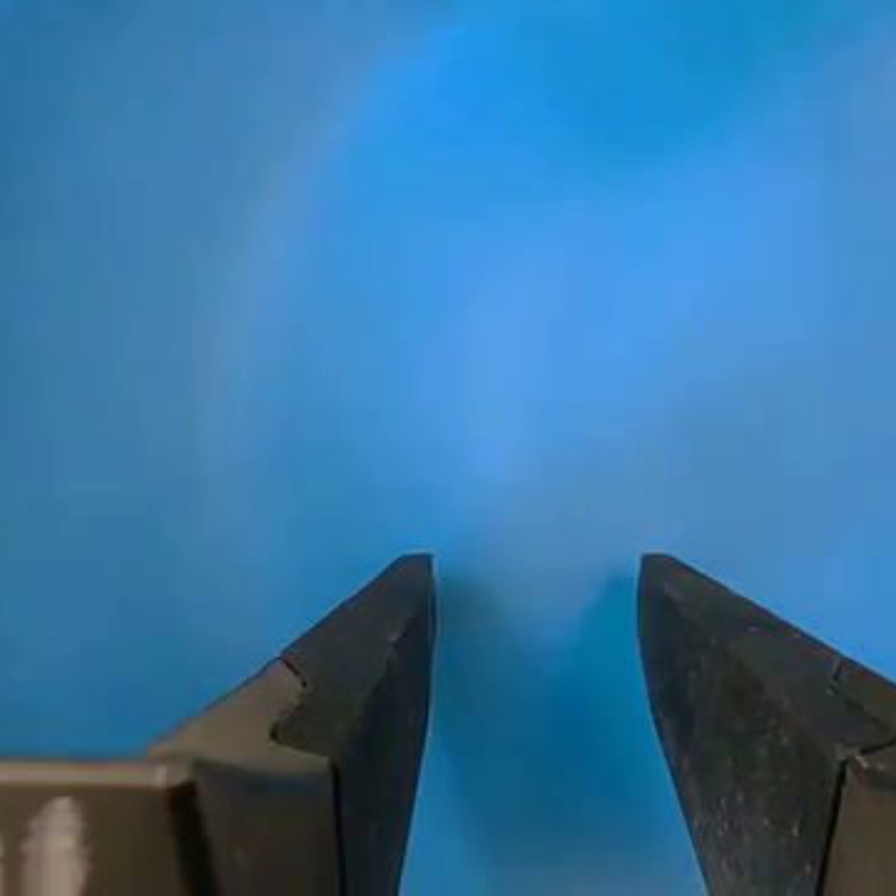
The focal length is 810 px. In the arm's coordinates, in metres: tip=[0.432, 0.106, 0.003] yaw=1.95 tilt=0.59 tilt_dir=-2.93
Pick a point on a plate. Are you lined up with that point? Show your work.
Plate: at (516, 297)
Spot straight below the gripper: (541, 598)
Error right in the image ≈ -0.003 m
Error up in the image ≈ 0.044 m
Image right, in the arm's axes = (cos(yaw), sin(yaw)) = (cos(1.95), sin(1.95)) = (-0.370, 0.929)
Image up, in the arm's axes = (-sin(yaw), cos(yaw)) = (-0.929, -0.370)
Move = error right × image right + error up × image up = -0.003 × (-0.370, 0.929) + 0.044 × (-0.929, -0.370) = (-0.040, -0.019) m
New position = tip + move = (0.432, 0.106) + (-0.040, -0.019) = (0.392, 0.087) m
Distance to move = √((-0.040)² + (-0.019)²) = 0.044 m
Lined up (within 0.02 m)? 0.044 ≥ 0.02, so no
